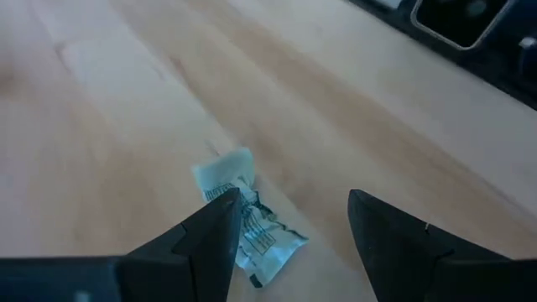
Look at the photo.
**What is the separation between the fingertips and the stray packet at 269,242?**
Around 20 mm, I'd say.

